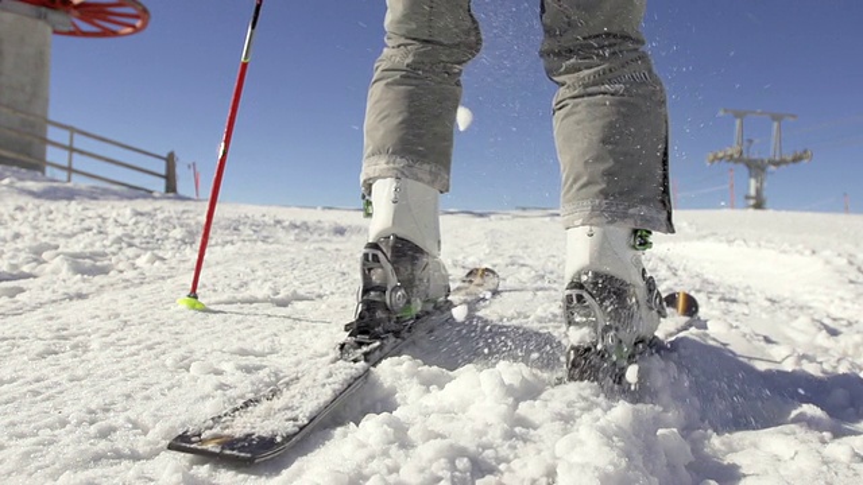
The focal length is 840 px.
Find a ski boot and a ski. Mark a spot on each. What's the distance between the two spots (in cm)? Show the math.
Ski boot: pixel (398, 263), depth ~ 165.2 cm
Ski: pixel (316, 390), depth ~ 134.0 cm
Difference in the image plane ~ 22.9 cm
Depth difference = 165.2 - 134.0 = 31.2 cm
Distance = sqrt(difference in the image plane**2 + depth difference**2) = sqrt(22.9**2 + 31.2**2) = 38.7 cm
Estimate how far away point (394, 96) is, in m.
1.699
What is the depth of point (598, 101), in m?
1.541
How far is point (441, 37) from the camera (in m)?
1.712
